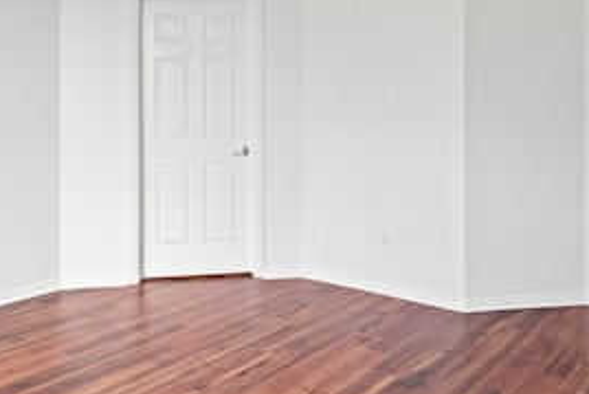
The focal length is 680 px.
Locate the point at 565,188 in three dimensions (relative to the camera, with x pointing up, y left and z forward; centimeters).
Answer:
(7, -177, 437)

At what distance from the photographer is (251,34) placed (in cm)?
495

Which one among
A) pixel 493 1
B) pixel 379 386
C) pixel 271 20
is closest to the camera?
pixel 379 386

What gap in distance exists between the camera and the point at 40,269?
4.85 metres

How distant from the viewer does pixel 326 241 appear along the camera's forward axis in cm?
509

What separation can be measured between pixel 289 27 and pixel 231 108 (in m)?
0.74

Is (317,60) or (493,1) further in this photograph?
(317,60)

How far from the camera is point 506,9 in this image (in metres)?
4.15

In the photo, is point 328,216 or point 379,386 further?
point 328,216

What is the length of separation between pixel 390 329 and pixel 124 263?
2.01 metres

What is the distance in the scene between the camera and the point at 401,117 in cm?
457

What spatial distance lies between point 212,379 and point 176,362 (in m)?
0.30

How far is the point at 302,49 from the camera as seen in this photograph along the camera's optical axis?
5.01 m

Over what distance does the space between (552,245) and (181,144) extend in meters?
2.68

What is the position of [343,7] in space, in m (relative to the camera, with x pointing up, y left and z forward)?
(1.37, -0.36, 4.74)

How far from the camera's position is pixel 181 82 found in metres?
4.98

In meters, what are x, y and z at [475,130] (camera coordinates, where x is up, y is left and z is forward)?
(0.43, -1.16, 4.27)

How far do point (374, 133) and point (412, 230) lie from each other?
71 centimetres

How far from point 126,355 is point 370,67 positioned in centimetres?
240

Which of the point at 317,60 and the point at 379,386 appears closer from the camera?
the point at 379,386

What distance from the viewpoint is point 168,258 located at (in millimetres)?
5165

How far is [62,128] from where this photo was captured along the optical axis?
4838 millimetres

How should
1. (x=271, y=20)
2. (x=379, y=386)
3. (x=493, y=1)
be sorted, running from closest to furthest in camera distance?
(x=379, y=386), (x=493, y=1), (x=271, y=20)
